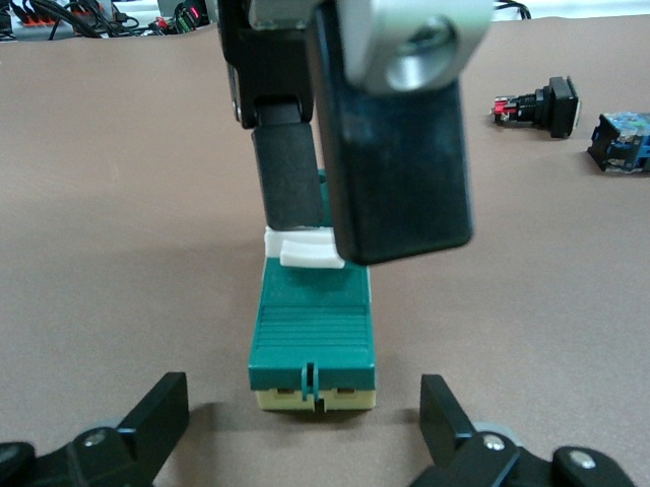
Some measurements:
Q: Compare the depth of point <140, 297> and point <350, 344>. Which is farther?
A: point <140, 297>
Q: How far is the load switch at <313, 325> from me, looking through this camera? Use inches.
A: 5.7
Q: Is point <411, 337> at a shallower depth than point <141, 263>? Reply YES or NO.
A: YES.
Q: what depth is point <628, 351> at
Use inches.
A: 6.6
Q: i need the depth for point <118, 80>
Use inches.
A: 18.2
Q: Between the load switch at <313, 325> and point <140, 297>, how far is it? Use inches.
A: 4.1
